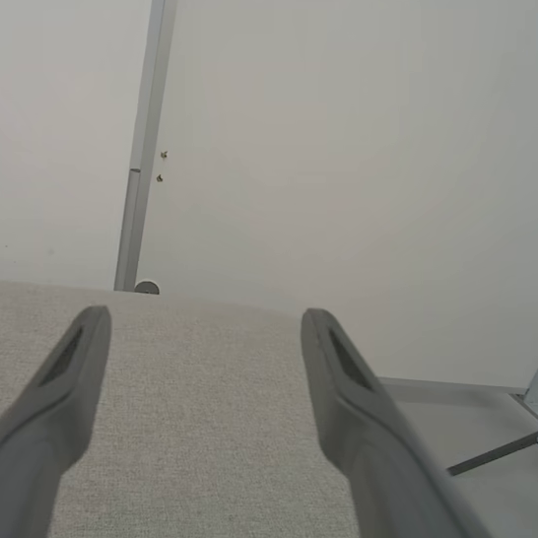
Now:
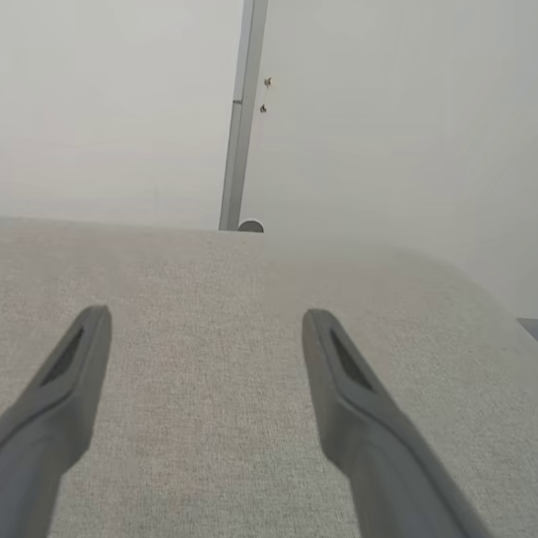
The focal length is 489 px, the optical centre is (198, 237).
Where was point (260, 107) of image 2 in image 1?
[157, 177]
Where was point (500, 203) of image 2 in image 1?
[368, 273]
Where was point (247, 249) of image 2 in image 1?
[128, 311]
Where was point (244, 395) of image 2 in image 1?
[102, 452]
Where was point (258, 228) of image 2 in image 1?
[154, 289]
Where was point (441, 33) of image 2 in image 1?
[316, 123]
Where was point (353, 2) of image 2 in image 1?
[240, 90]
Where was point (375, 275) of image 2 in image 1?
[244, 337]
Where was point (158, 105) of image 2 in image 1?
[56, 168]
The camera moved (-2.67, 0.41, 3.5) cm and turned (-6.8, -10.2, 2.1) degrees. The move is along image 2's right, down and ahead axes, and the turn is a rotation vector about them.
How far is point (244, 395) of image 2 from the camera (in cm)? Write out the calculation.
Same point in image 1: (102, 452)
Lens distortion: small
Without the rotation = (102, 452) rotated by (6.8, 10.2, -2.1) degrees = (199, 384)
Disparity in x = 199 − 244 = -45 px
Pixels from centre = 199 − 198 = 1 px
Depth = (focal length × move right − pixels from centre × move ahead) / disparity = (489 × (-2.67) − 1 × 3.5) / (-45) = (-1305.63 − 3.5) / (-45) = -1309.13 / (-45) = 29.1 cm
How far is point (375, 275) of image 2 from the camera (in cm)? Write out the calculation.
Same point in image 1: (244, 337)
Lens distortion: small
Without the rotation = (244, 337) rotated by (6.8, 10.2, -2.1) degrees = (335, 277)
Disparity in x = 335 − 375 = -40 px
Pixels from centre = 335 − 198 = 137 px
Depth = (focal length × move right − pixels from centre × move ahead) / disparity = (489 × (-2.67) − 137 × 3.5) / (-40) = (-1305.63 − 479.5) / (-40) = -1785.13 / (-40) = 44.6 cm
